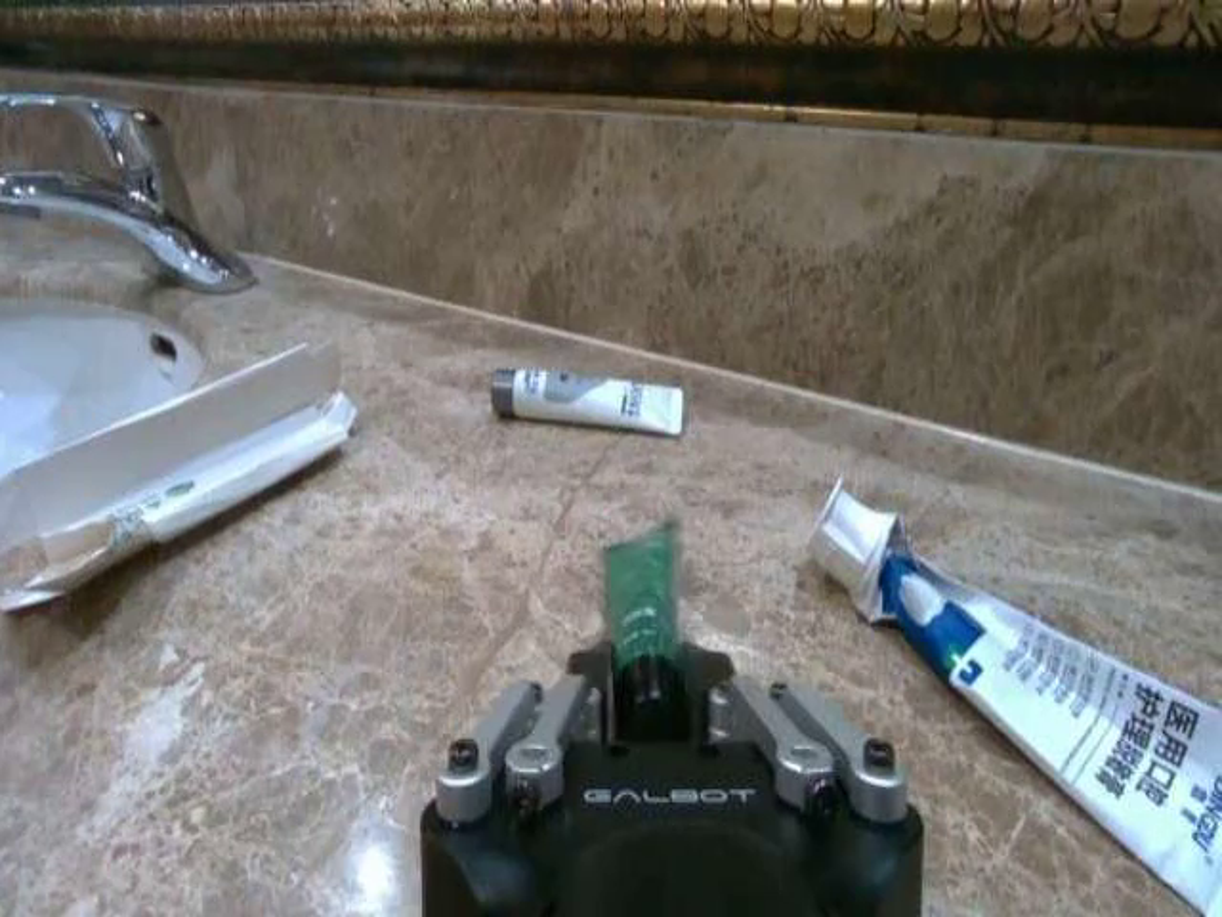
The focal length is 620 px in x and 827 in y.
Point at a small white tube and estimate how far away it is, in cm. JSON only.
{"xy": [562, 396], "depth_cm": 37.0}
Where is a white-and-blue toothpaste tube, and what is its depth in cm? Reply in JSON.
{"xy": [1121, 740], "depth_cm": 19.3}
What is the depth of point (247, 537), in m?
0.296
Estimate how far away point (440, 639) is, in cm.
24.7
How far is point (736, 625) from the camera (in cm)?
25.0
